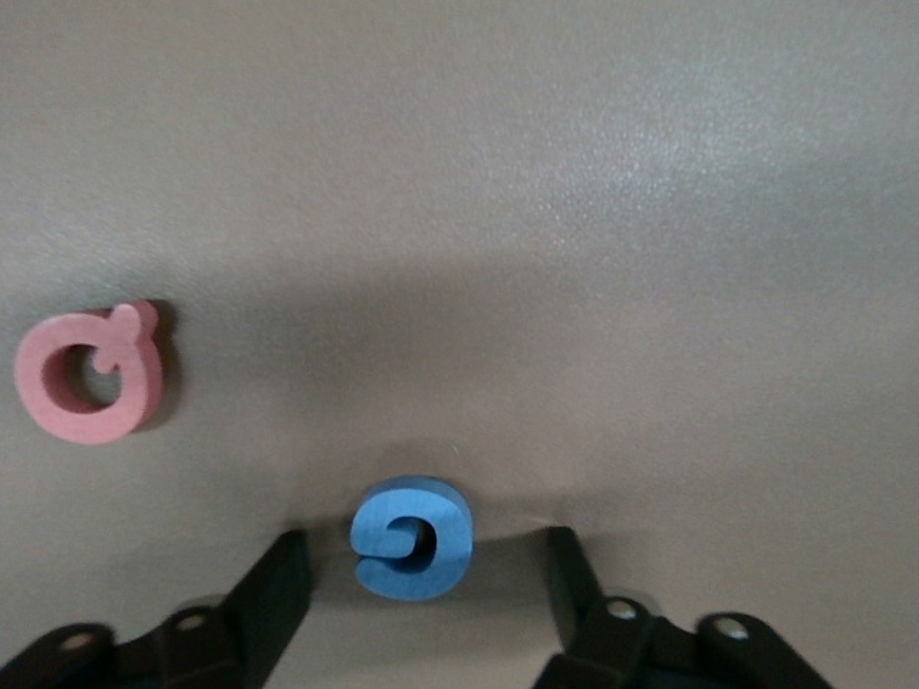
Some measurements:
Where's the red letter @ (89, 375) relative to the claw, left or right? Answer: Left.
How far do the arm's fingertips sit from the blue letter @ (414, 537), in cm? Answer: ~2.6 centimeters.
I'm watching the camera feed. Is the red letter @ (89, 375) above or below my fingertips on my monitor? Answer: Above.
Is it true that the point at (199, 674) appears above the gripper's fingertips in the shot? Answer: No.
